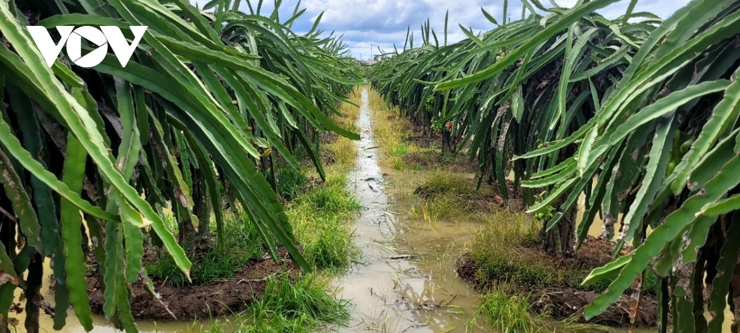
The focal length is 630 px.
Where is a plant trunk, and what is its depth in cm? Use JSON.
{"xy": [560, 233], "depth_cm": 453.9}
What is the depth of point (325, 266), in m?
4.528
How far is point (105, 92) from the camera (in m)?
2.290
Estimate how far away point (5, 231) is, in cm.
224.2
